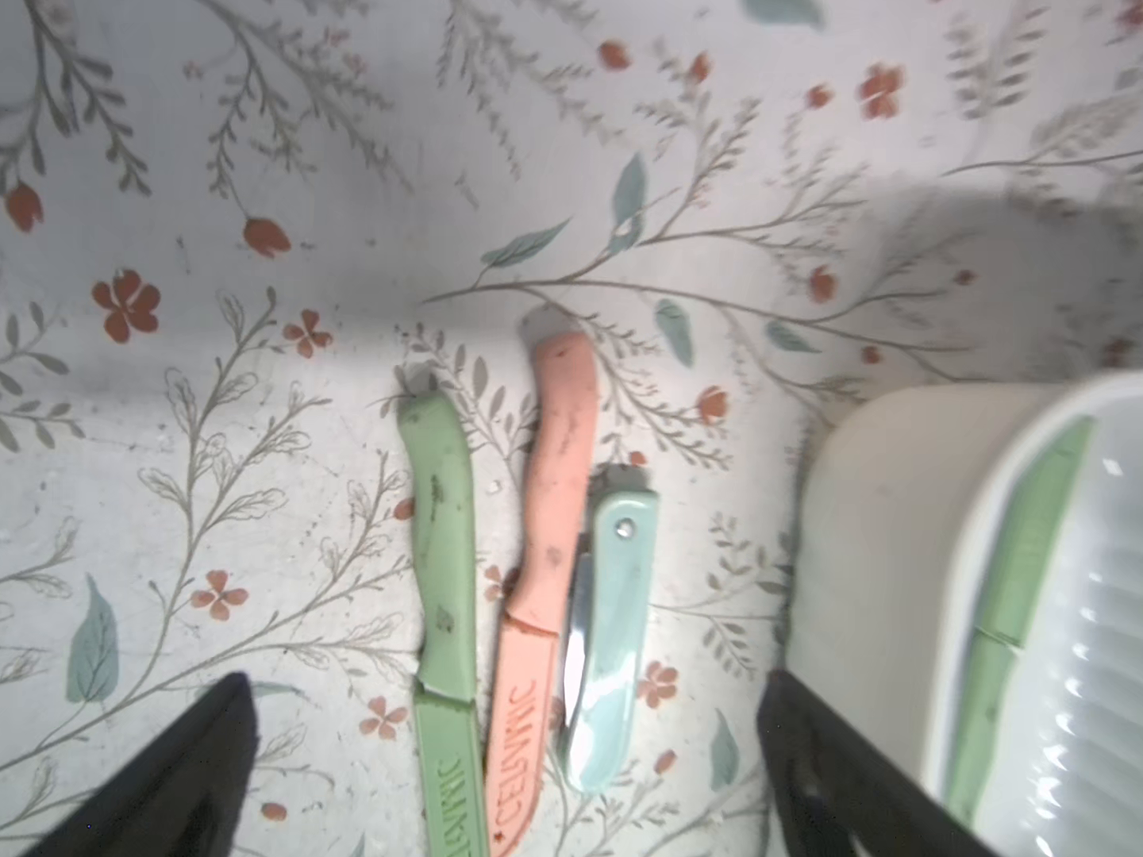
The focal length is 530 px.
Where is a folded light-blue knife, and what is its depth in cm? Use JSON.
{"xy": [609, 638], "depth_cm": 16.9}
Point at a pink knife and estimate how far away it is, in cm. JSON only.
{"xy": [547, 564], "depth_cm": 16.2}
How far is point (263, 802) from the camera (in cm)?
16.5
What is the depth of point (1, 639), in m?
0.145
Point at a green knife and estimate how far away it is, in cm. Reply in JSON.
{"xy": [443, 581], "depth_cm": 15.4}
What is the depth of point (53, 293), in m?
0.136
